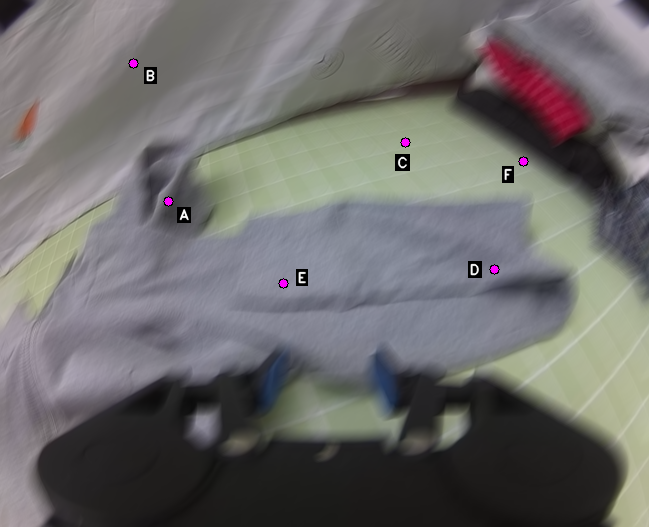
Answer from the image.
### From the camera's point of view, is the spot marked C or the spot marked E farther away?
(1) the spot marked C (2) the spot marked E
(1)

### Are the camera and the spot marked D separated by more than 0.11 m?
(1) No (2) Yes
(2)

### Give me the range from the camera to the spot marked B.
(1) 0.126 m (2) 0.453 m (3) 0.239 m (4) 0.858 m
(3)

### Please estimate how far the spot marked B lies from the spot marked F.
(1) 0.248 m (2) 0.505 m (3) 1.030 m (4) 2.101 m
(2)

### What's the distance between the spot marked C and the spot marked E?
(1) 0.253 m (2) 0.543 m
(1)

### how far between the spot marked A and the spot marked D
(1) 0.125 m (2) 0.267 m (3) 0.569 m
(2)

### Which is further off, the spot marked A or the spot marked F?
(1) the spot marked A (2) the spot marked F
(2)

